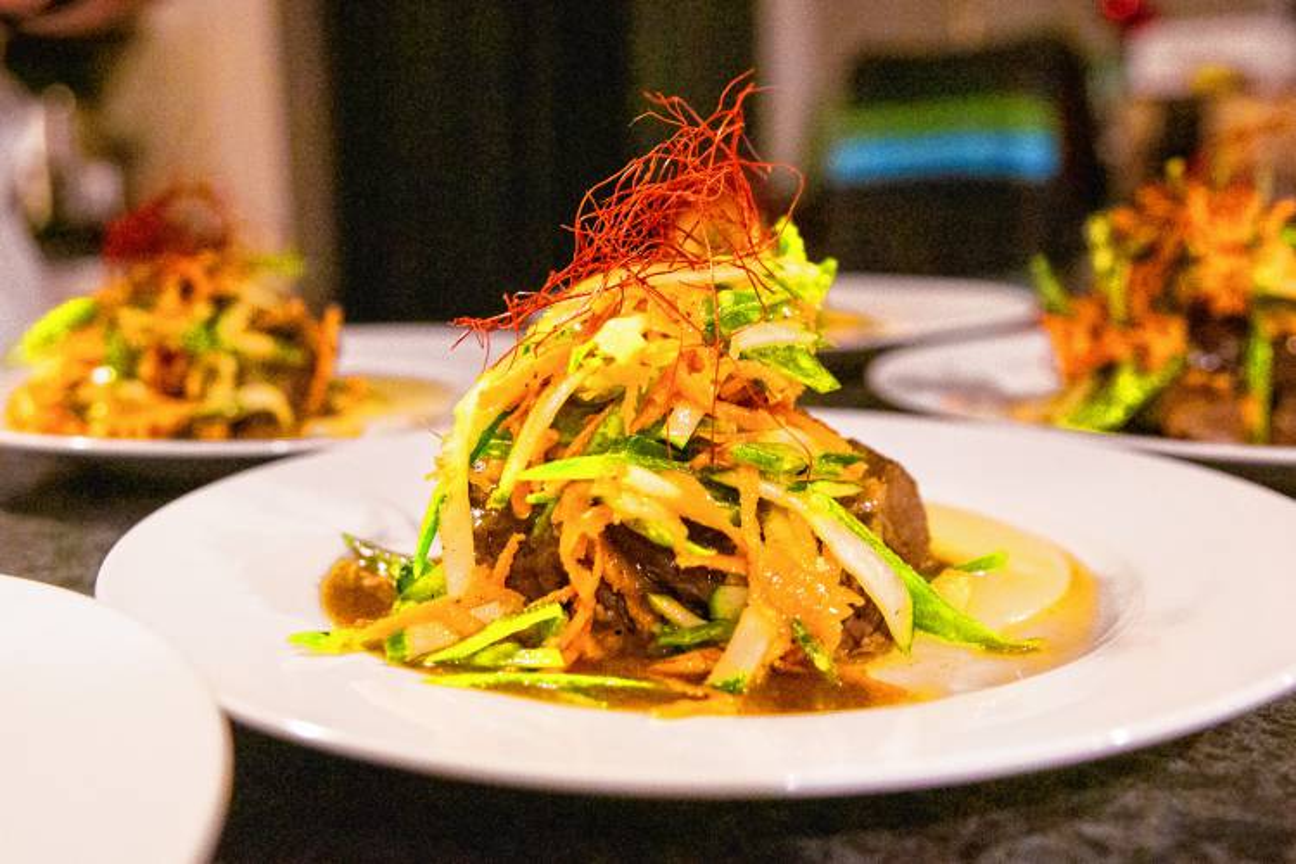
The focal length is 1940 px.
the green vegetable strip near (540,681)-the red chili thread near (662,211) closer to camera:
the green vegetable strip
spatial distance the green vegetable strip near (540,681) to the shredded vegetable garnish near (662,469):
5.3 cm
estimated depth of the spot at pixel (491,393):
40.1 cm
foreground pick, the shredded vegetable garnish near (662,469) vs the spot at pixel (108,304):
the shredded vegetable garnish near (662,469)
viewer distance to the brown sauce near (852,678):
37.0 cm
the spot at pixel (857,643) depth (from camera):
38.7 cm
